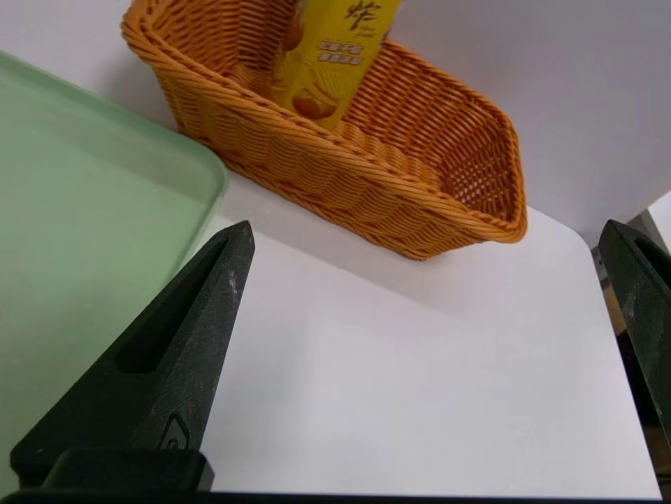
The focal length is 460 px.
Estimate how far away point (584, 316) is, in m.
0.457
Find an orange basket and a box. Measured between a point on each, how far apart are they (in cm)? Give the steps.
Orange basket: pixel (354, 176), depth: about 30.0 cm
Box: pixel (333, 56), depth: about 31.0 cm
Gap across the image: about 8.6 cm
Depth gap = 31.0 - 30.0 = 1.0 cm
Total distance = sqrt(gap across the image^2 + depth gap^2) = sqrt(8.6^2 + 1.0^2) = 8.7 cm
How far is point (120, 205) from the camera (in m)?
0.279
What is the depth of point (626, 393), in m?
0.416
